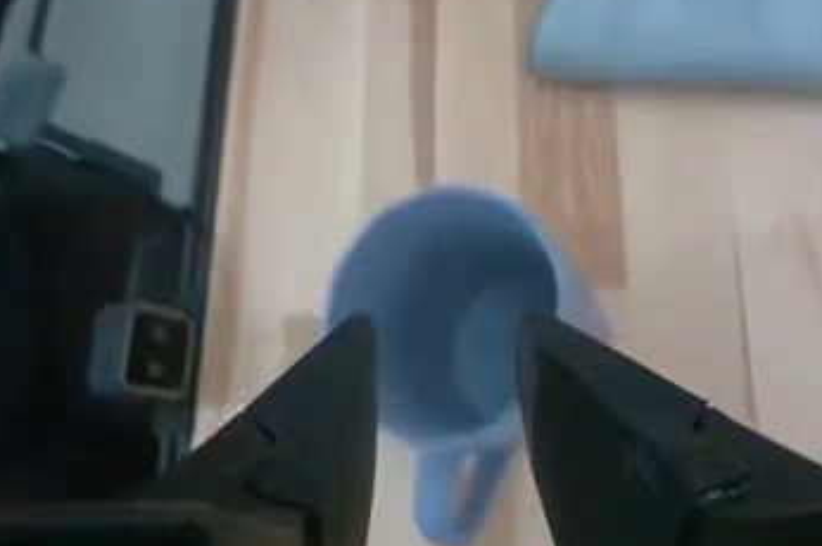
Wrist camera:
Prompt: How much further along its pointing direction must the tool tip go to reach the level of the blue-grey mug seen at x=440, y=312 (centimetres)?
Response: 20.0 cm.

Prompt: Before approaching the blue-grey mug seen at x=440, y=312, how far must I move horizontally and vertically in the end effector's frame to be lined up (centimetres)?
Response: Right by 1.8 cm, down by 10.2 cm.

